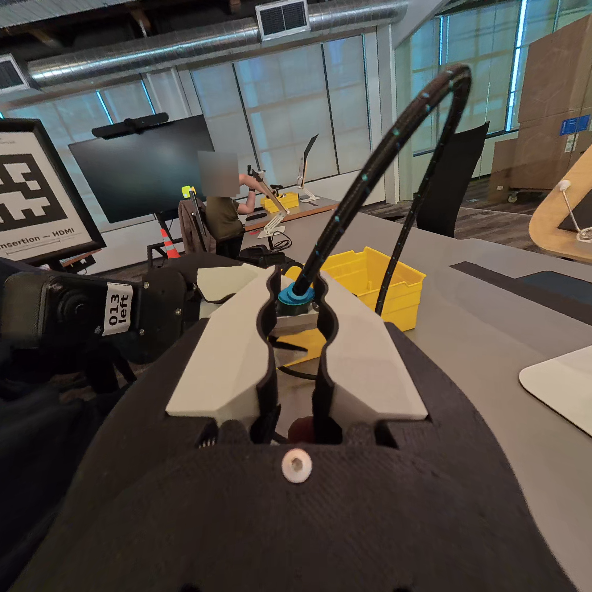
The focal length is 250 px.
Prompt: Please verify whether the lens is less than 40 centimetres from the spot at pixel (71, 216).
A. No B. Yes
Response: A

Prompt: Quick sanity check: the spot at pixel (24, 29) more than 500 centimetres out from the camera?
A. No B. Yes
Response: A

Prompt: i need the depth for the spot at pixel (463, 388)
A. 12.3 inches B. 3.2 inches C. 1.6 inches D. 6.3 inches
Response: A

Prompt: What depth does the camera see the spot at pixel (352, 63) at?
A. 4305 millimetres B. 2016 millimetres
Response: A

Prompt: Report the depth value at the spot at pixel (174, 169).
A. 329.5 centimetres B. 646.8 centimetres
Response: A

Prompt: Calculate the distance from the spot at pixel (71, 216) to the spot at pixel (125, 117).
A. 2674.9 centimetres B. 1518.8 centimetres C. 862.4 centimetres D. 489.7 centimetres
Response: D

